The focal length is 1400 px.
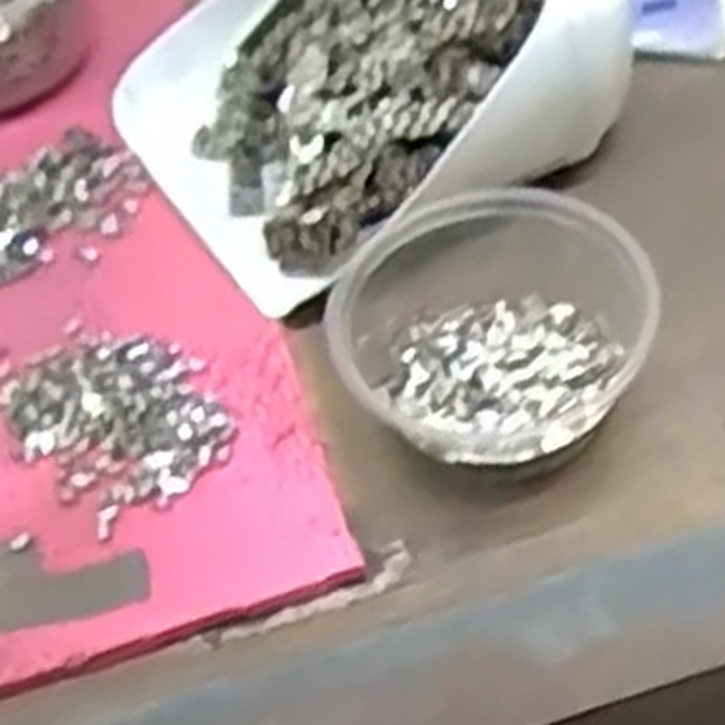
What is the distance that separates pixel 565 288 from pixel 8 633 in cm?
22.0

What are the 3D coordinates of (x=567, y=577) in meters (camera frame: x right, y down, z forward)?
(0.065, 0.069, 0.443)

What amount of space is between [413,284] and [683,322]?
4.02 inches

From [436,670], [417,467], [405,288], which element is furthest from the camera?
[405,288]

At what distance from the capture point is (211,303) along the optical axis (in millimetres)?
525

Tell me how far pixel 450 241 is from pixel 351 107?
0.201ft

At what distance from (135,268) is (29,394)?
66 mm

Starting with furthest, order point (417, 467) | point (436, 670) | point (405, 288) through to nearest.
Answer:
point (405, 288)
point (417, 467)
point (436, 670)

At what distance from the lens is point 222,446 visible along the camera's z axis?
1.620 feet

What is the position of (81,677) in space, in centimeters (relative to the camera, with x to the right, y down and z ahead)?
(-8.8, 10.1, 45.7)

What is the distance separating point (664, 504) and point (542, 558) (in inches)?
1.78

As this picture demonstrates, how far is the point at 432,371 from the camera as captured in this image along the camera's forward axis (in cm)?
49.4

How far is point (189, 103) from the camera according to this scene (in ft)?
1.922

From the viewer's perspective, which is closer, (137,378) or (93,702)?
(93,702)

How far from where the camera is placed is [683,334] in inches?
19.81

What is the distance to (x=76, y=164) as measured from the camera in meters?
0.578

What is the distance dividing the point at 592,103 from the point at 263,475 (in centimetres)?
18.8

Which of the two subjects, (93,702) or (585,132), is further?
(585,132)

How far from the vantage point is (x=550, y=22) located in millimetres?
501

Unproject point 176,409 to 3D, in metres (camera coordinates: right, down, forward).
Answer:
(-0.063, 0.017, 0.498)

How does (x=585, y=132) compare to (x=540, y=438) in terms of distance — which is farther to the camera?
(x=585, y=132)

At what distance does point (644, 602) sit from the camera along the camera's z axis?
43.4 cm

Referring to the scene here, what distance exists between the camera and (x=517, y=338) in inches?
19.70
